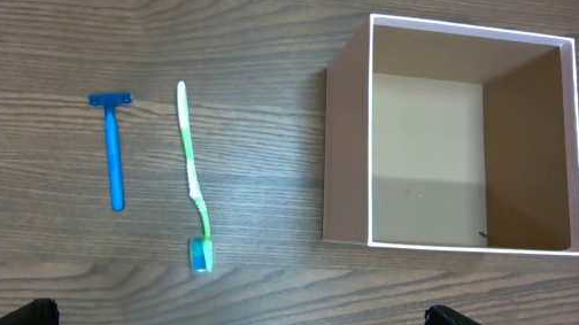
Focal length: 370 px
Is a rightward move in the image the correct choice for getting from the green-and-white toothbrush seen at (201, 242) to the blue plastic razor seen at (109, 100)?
No.
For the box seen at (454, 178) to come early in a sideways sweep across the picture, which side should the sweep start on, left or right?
Right.
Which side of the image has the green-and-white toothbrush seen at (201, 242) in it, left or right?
Left.
